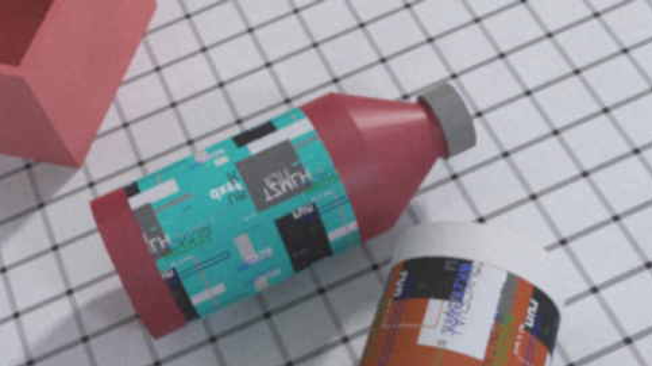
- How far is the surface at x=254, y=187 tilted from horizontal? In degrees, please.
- roughly 18°
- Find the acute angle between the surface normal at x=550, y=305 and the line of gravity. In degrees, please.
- roughly 62°
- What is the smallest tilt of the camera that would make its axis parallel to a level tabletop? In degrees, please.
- roughly 56°
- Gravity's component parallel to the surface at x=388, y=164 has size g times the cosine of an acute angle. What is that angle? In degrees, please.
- roughly 37°
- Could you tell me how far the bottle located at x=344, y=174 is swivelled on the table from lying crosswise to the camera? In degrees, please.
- roughly 25°
